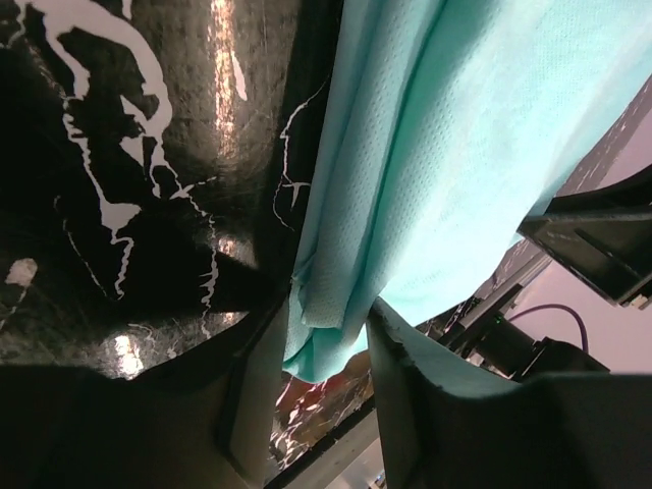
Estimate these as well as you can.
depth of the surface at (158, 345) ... 0.12 metres.
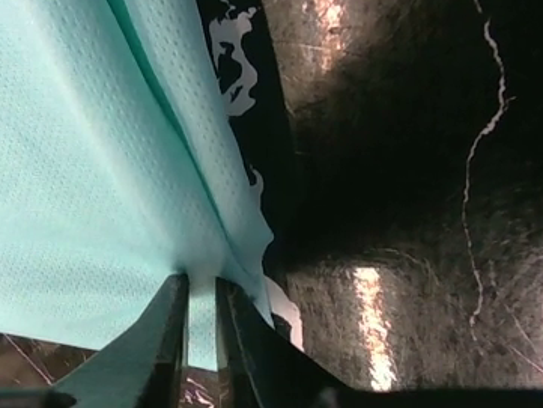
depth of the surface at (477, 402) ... 0.04 metres.
